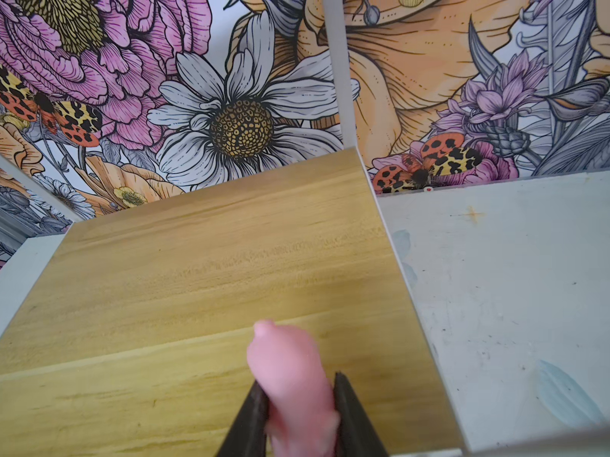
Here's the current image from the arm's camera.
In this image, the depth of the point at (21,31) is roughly 312 millimeters.
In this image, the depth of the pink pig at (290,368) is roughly 81 millimeters.
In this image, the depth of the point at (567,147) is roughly 357 millimeters.
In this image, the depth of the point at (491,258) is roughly 308 millimeters.
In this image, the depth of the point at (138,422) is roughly 125 millimeters.
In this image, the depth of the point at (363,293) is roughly 142 millimeters.
